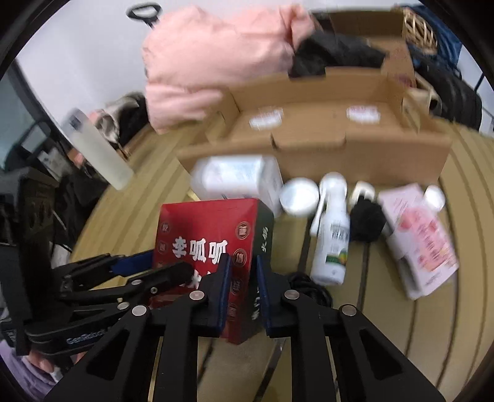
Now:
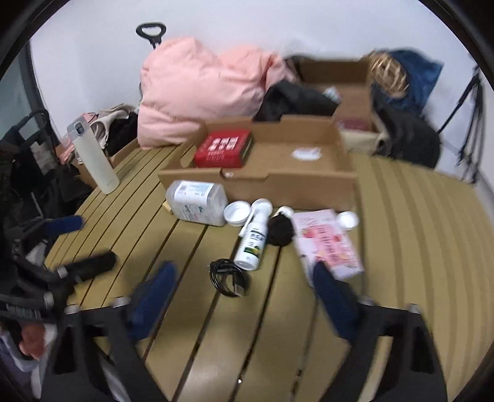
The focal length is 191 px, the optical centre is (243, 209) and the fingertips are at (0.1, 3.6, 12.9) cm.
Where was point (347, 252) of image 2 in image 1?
[444, 245]
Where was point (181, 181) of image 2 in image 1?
[211, 161]
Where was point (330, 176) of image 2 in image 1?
[420, 141]
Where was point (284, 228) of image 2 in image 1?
[378, 220]
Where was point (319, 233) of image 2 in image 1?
[415, 220]
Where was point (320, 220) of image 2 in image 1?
[411, 201]
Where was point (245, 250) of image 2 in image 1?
[328, 259]
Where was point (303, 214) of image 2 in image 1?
[391, 194]
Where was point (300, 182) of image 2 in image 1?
[385, 149]
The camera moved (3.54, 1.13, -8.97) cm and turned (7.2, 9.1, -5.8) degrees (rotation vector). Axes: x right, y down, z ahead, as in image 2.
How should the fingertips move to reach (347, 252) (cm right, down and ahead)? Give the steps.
Match in image 1: (444, 245)
Lens distortion: too large to triangulate
Depth by eye ≈ 20.6 cm
Right of the camera ≈ 12.8 cm
Down from the camera ≈ 5.3 cm
From the fingertips = (right, down, depth) - fingertips = (12.8, 5.3, 20.6) - (0.1, 3.6, 12.9) = (12.7, 1.7, 7.7) cm
If I closed now, would that point be between the fingertips? no
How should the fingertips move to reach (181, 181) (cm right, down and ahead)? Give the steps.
Match in image 1: (211, 161)
Lens distortion: small
Corrected for the turn = (211, 161) rotated by (-7.2, -9.1, 5.8) degrees = (184, 180)
Parallax in x = 184 - 181 = 3 px, too small to triangulate
Depth by eye ≈ 27.4 cm
Right of the camera ≈ -9.3 cm
Down from the camera ≈ -4.1 cm
From the fingertips = (right, down, depth) - fingertips = (-9.3, -4.1, 27.4) - (0.1, 3.6, 12.9) = (-9.4, -7.7, 14.5) cm
If I closed now, would that point be between the fingertips? no
